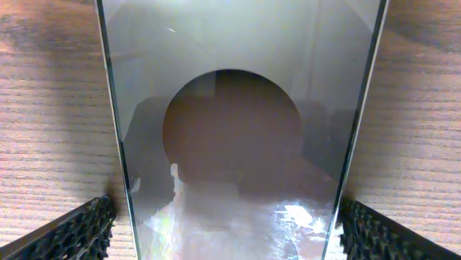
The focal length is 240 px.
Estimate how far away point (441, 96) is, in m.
0.08
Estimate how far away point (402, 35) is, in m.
0.07
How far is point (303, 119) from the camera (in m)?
0.08
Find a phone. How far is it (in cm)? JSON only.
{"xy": [239, 74], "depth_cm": 7.4}
